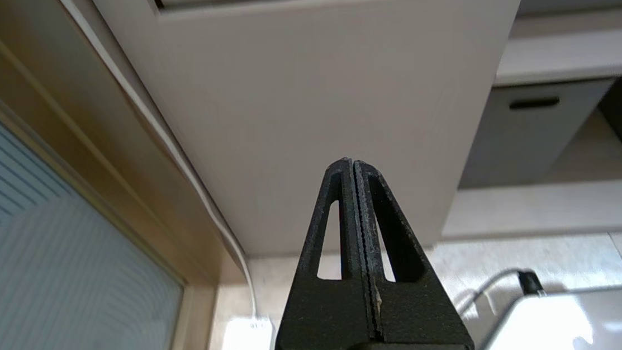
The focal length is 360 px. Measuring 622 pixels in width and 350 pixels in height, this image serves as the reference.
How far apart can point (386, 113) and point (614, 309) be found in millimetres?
372

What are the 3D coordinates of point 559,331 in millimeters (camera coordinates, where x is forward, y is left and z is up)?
(427, -307, -194)

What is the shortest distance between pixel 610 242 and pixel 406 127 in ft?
1.886

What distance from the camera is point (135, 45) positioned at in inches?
15.13

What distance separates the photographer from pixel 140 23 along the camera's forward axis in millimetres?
365

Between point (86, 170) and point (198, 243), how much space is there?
265 mm

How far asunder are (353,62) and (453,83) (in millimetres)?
120

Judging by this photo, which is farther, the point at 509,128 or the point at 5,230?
the point at 509,128

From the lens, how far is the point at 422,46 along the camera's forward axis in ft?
1.236

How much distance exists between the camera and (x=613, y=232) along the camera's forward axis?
0.721m

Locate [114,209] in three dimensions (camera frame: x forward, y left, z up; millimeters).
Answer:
(494, 266, -48)

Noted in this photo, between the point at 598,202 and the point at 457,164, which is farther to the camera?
the point at 598,202

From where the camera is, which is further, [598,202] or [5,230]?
[598,202]

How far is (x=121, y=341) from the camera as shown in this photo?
1.634 feet

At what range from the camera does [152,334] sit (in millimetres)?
571

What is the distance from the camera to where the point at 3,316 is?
1.120 feet

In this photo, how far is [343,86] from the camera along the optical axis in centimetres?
42.5

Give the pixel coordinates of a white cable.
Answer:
(186, 170)
